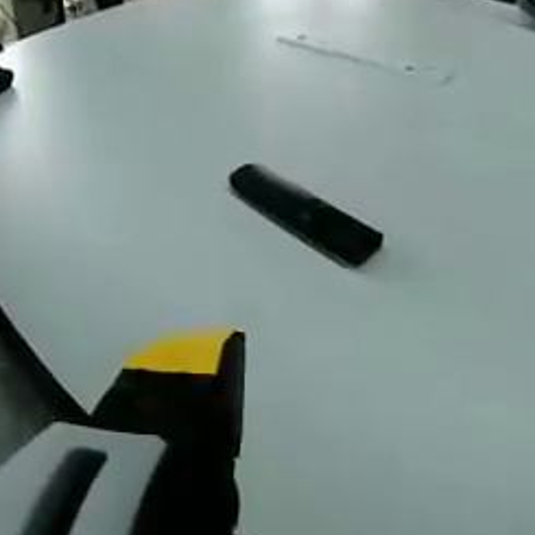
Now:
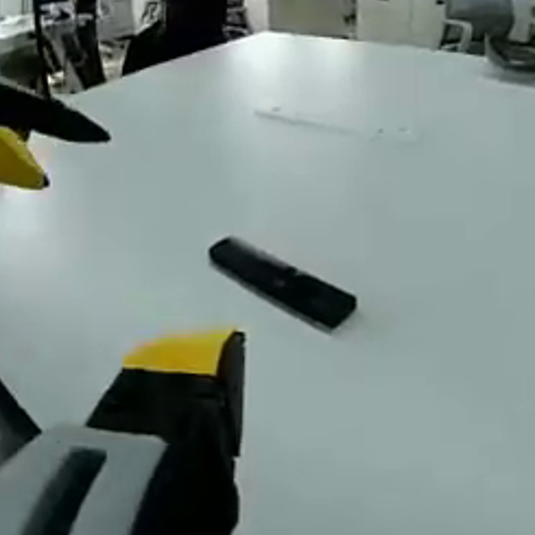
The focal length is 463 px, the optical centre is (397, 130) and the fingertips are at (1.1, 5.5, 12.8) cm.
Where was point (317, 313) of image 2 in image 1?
[341, 249]
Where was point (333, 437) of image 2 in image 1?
[353, 380]
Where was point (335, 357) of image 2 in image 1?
[357, 296]
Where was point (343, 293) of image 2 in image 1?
[369, 229]
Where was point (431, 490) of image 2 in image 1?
[448, 441]
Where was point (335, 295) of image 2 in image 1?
[360, 231]
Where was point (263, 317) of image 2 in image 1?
[286, 249]
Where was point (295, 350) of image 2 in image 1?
[317, 286]
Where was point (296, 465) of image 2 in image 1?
[311, 409]
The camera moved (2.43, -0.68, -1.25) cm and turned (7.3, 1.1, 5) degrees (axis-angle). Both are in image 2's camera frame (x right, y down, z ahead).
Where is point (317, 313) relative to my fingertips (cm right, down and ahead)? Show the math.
Same point in image 1: (341, 249)
Lens distortion: too large to triangulate
Depth by eye: about 34.6 cm
Right of the camera: about -6.4 cm
Down from the camera: about 14.7 cm
Offset = (right, down, depth) - fingertips = (-6.4, 14.7, 34.6) - (1.1, 5.5, 12.8) = (-7.5, 9.2, 21.8) cm
Between the fingers? no
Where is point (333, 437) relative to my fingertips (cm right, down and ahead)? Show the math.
Same point in image 1: (353, 380)
Lens distortion: too large to triangulate
Depth by eye: about 24.7 cm
Right of the camera: about -4.1 cm
Down from the camera: about 19.7 cm
Offset = (right, down, depth) - fingertips = (-4.1, 19.7, 24.7) - (1.1, 5.5, 12.8) = (-5.2, 14.2, 11.9) cm
Between the fingers? no
